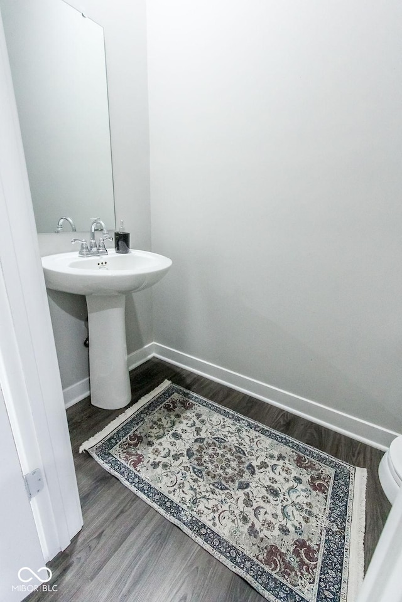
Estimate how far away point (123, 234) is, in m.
1.501
